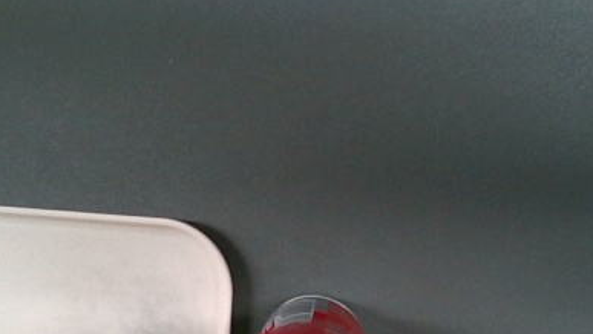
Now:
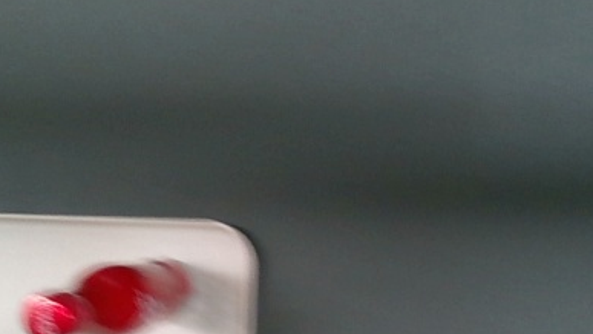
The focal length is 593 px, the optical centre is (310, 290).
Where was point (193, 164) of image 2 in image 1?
[183, 128]
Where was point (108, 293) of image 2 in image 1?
moved
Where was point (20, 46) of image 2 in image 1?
out of view
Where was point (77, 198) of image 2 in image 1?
out of view
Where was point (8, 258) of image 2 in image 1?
out of view
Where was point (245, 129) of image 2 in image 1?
[278, 70]
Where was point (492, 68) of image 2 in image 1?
out of view
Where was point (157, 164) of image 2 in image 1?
[119, 124]
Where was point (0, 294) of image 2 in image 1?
out of view
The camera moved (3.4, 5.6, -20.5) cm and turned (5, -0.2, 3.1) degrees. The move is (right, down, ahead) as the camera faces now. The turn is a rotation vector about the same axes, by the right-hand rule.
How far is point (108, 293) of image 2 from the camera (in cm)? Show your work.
Same point in image 1: it moved, so can't triangulate
Depth ≈ 36.9 cm
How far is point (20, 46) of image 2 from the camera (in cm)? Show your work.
Same point in image 1: out of view, so can't triangulate
Depth ≈ 49.0 cm
